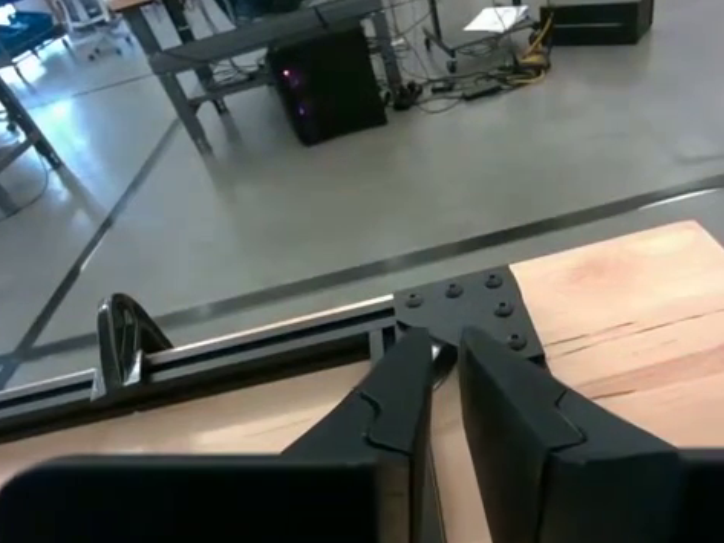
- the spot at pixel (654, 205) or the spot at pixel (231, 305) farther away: The spot at pixel (231, 305)
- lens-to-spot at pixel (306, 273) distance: 1.8 metres
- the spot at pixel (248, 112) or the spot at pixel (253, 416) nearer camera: The spot at pixel (253, 416)
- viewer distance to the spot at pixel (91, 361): 1.8 metres
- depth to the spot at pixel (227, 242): 2.2 metres
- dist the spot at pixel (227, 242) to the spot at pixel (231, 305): 0.4 metres
